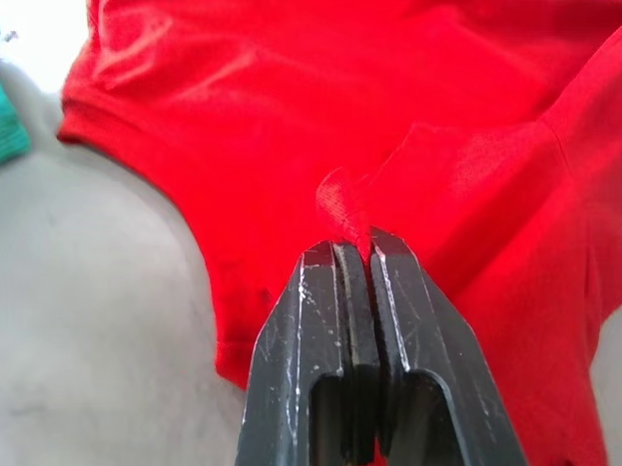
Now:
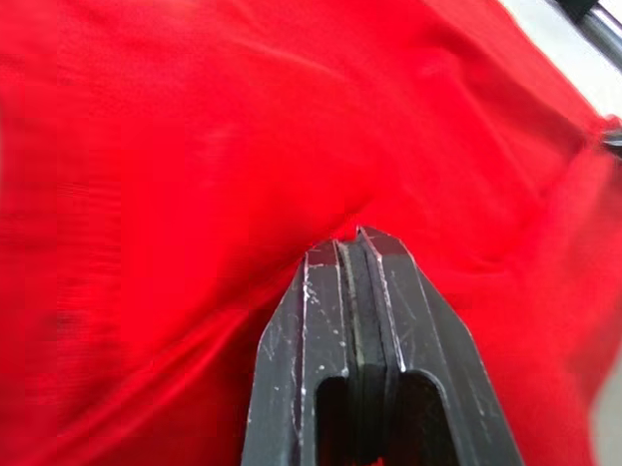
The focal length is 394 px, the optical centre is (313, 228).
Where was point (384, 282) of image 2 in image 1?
moved
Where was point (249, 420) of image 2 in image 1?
on the gripper
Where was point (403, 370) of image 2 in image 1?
on the gripper
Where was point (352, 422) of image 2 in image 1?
on the gripper
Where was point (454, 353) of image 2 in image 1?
on the gripper
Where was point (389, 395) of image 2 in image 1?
on the gripper
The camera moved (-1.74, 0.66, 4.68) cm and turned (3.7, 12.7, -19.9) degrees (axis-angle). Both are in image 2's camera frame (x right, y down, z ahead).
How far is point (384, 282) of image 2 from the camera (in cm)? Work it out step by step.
Same point in image 1: it moved, so can't triangulate
Estimated depth ≈ 6.7 cm
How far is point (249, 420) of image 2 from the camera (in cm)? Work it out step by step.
Same point in image 1: it moves with the camera, so can't triangulate
Estimated depth ≈ 5.2 cm
